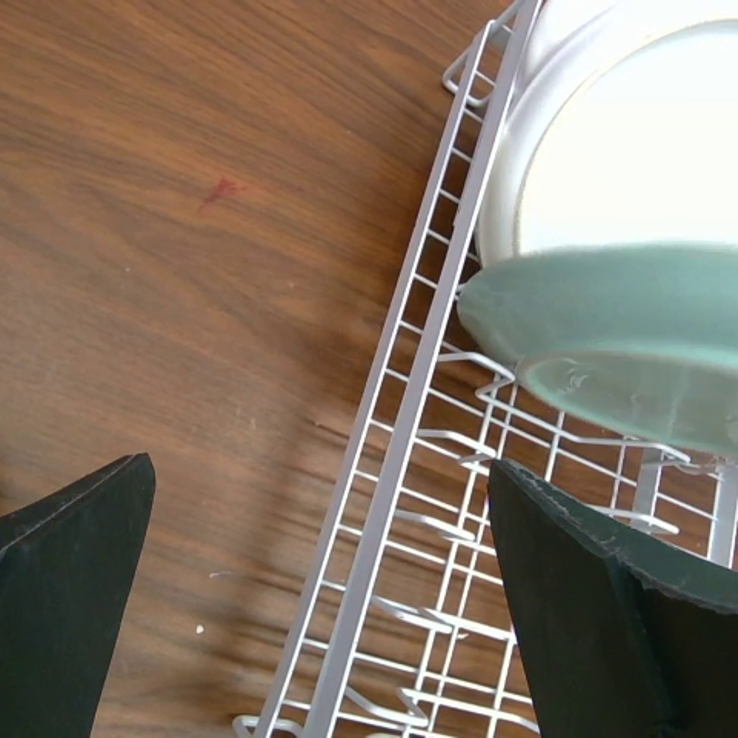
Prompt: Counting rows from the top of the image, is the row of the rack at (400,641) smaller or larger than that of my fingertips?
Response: Larger.

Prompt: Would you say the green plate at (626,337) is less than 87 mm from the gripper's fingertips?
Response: No.

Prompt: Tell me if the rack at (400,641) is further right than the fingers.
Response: Yes.

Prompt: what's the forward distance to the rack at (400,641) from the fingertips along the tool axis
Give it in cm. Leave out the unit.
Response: 2.8

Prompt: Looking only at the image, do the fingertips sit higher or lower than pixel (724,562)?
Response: Higher.

